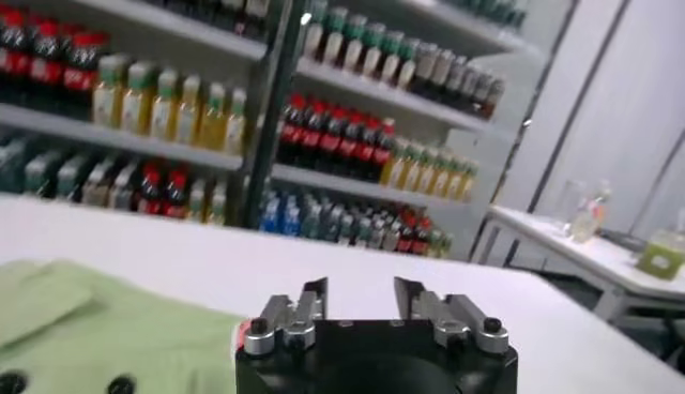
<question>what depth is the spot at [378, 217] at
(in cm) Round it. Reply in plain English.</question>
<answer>The distance between the lens and the spot at [378, 217] is 149 centimeters.</answer>
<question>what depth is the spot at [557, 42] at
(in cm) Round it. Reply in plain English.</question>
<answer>The distance between the lens and the spot at [557, 42] is 133 centimeters.</answer>
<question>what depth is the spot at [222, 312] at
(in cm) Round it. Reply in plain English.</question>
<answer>The distance between the lens and the spot at [222, 312] is 33 centimeters.</answer>
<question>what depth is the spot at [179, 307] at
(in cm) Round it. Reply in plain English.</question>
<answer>The distance between the lens and the spot at [179, 307] is 32 centimeters.</answer>
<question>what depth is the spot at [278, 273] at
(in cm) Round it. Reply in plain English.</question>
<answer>The distance between the lens and the spot at [278, 273] is 43 centimeters.</answer>
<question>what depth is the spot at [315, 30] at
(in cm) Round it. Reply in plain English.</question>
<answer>The distance between the lens and the spot at [315, 30] is 115 centimeters.</answer>
